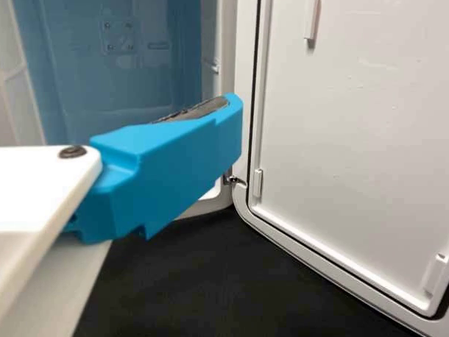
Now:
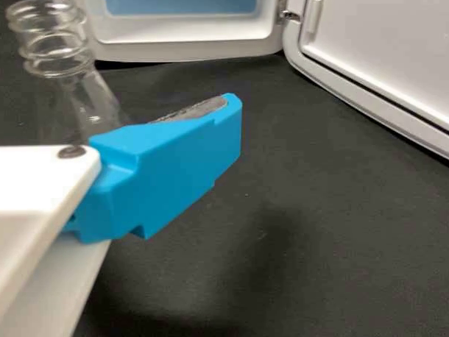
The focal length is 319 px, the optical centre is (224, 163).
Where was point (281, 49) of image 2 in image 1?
[232, 205]
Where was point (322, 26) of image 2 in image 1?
[265, 192]
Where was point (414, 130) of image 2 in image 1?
[361, 292]
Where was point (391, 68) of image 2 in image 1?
[329, 234]
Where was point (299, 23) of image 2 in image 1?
[245, 187]
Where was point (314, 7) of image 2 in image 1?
[257, 177]
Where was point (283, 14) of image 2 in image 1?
[229, 178]
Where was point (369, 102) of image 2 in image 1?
[317, 262]
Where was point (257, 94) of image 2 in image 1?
[215, 256]
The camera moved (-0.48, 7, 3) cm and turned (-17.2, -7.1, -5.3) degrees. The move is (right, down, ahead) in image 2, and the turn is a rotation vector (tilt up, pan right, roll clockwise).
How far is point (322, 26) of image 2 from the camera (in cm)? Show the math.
Match in image 1: (265, 192)
Lens distortion: small
Corrected for the turn = (265, 192) rotated by (17.2, 7.1, 5.3) degrees = (309, 100)
Disparity in y = 100 - 26 = 74 px
Pixels from centre = 100 - 163 = -63 px
Depth = (focal length * move down - pixels from centre * move ahead) / disparity = (319 * 7 - (-63) * 3) / 74 = (2233 - (-189)) / 74 = 2422 / 74 = 32.7 cm
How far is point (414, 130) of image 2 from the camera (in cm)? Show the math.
Match in image 1: (361, 292)
Lens distortion: small
Corrected for the turn = (361, 292) rotated by (17.2, 7.1, 5.3) degrees = (389, 207)
Disparity in y = 207 - 130 = 77 px
Pixels from centre = 207 - 163 = 44 px
Depth = (focal length * move down - pixels from centre * move ahead) / disparity = (319 * 7 - 44 * 3) / 77 = (2233 - 132) / 77 = 2101 / 77 = 27.3 cm
